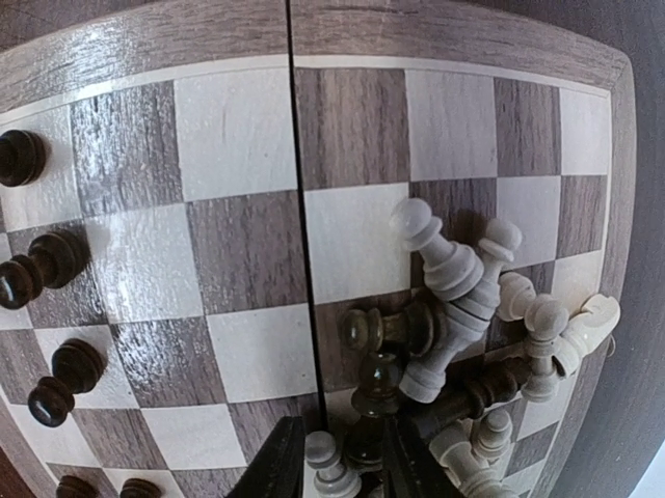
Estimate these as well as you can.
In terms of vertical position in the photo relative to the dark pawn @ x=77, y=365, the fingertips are further down.
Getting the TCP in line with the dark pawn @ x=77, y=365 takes 0.075 meters to the left and 0.025 meters up.
